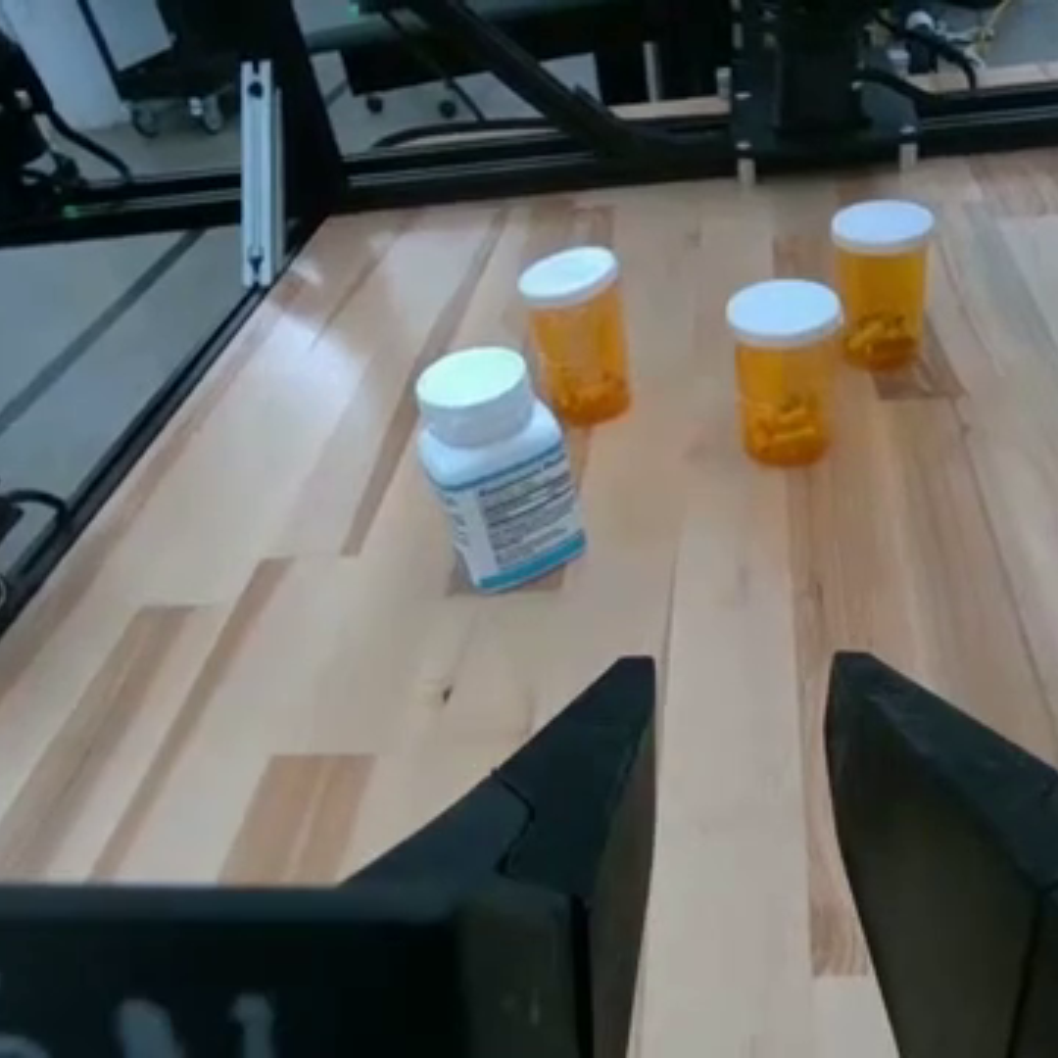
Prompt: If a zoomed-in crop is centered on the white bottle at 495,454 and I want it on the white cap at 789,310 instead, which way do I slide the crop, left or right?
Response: Right

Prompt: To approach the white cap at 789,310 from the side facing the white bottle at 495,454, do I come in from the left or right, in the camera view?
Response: Left

